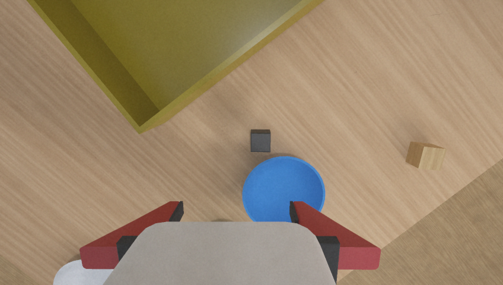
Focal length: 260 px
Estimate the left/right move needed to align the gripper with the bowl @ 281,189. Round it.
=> Right: 2 inches
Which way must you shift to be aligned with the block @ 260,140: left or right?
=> Right
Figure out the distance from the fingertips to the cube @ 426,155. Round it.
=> About 11 inches
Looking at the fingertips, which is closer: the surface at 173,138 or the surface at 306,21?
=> The surface at 173,138
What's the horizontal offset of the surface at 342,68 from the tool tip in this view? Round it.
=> Right: 5 inches
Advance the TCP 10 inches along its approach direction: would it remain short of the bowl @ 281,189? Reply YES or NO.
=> NO
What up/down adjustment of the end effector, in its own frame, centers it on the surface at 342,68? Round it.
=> Up: 3 inches
